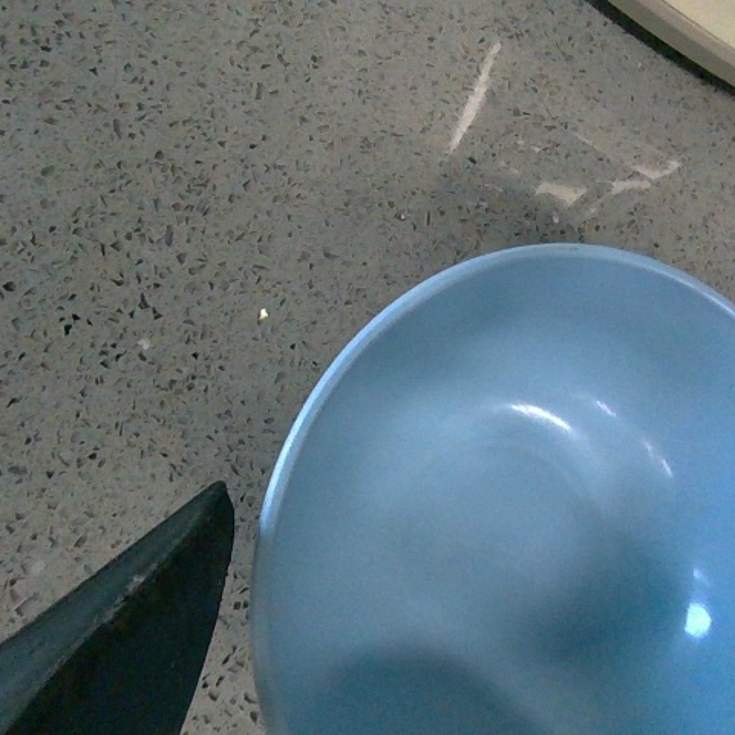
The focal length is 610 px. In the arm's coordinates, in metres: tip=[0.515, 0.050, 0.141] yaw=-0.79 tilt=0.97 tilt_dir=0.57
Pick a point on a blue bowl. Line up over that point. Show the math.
Blue bowl: pixel (498, 550)
Where the gripper would land: (399, 543)
Error right in the image ≈ 0.027 m
Error up in the image ≈ 0.000 m
Image right, in the arm's axes = (cos(yaw), sin(yaw)) = (cos(-0.79), sin(-0.79)) = (0.704, -0.710)
Image up, in the arm's axes = (-sin(yaw), cos(yaw)) = (0.710, 0.704)
Move = error right * image right + error up * image up = 0.027 * (0.704, -0.710) + 0.000 * (0.710, 0.704) = (0.019, -0.019) m
Target = tip + move = (0.515, 0.050) + (0.019, -0.019) = (0.534, 0.031) m
Length of the move = sqrt(0.019^2 + (-0.019)^2) = 0.027 m
Lined up to begin with (within 0.02 m)? 0.027 >= 0.02, so no
